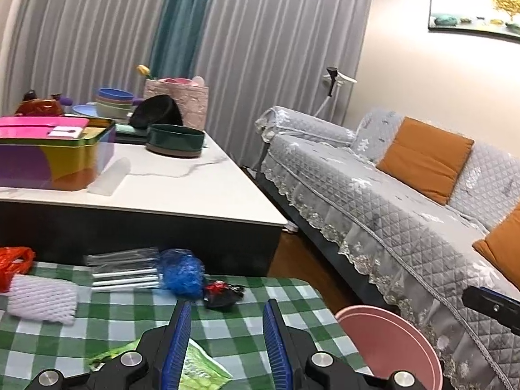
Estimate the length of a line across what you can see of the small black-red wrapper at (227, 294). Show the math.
Actual span: about 5.2 cm
Edge pixels: (204, 294), (244, 294)
Apparent span = 244 - 204 = 40 px
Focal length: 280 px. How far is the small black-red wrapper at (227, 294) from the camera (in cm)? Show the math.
Distance = focal length * actual span / apparent span = 280 * 5.2 / 40 = 36.4 cm
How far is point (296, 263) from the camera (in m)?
1.145
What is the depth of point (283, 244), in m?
1.264
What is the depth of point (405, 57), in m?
1.426
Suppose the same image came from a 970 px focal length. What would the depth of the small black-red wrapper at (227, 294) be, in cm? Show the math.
Distance = focal length * actual span / apparent span = 970 * 5.2 / 40 = 126.1 cm
